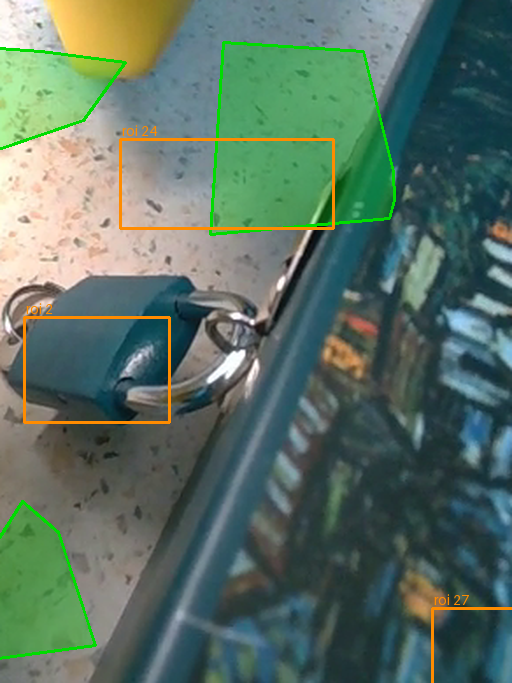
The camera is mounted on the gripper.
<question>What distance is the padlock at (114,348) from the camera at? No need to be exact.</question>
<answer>94 mm.</answer>
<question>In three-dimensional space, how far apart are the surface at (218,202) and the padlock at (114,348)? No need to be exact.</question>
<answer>74 mm.</answer>
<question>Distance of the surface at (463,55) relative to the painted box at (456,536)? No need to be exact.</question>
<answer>60 mm.</answer>
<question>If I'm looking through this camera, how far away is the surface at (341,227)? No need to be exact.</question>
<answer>71 mm.</answer>
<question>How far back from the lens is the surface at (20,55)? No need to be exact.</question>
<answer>165 mm.</answer>
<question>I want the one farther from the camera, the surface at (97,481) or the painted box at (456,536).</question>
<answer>The surface at (97,481).</answer>
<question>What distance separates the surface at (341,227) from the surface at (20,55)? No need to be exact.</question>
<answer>131 mm.</answer>
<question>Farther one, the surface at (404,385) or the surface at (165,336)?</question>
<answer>The surface at (165,336).</answer>
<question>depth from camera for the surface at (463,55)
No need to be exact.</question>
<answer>86 mm.</answer>
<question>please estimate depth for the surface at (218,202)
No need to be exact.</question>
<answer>160 mm.</answer>
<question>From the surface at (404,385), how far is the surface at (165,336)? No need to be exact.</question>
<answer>44 mm.</answer>
